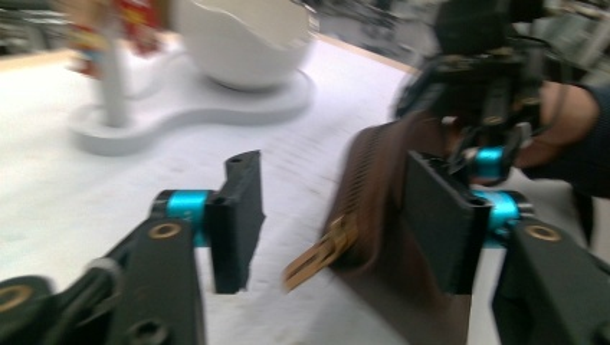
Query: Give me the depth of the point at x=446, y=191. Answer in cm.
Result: Around 8.1 cm
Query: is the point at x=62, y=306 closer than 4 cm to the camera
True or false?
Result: False
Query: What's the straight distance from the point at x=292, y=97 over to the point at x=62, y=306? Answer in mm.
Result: Around 298 mm
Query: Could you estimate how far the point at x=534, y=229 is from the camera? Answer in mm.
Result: Around 71 mm
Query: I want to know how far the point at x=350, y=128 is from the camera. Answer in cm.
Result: Around 33.1 cm
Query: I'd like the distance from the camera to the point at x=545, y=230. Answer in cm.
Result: Around 7.1 cm
